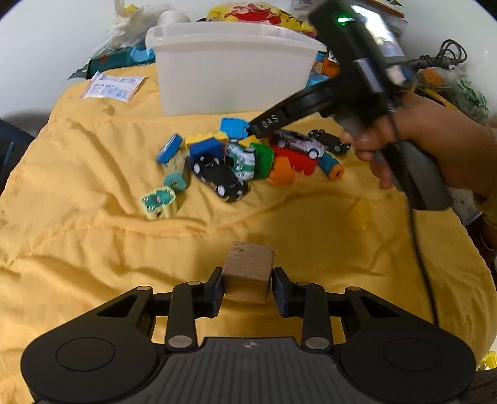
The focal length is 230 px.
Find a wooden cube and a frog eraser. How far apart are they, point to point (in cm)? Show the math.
Wooden cube: pixel (248, 272), depth ≈ 13.0 cm
Frog eraser: pixel (159, 203), depth ≈ 19.5 cm
Offset in the image plane ≈ 9.0 cm
Depth offset = 19.5 − 13.0 = 6.5 cm
Distance = √(offset in the image plane² + depth offset²) = √(9.0² + 6.5²) = 11.1 cm
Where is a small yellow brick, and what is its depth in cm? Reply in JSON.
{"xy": [362, 214], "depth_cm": 21.5}
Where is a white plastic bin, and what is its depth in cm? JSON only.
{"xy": [230, 68], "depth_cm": 28.0}
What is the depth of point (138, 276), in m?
0.157
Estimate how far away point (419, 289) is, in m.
0.174
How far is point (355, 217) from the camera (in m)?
0.212
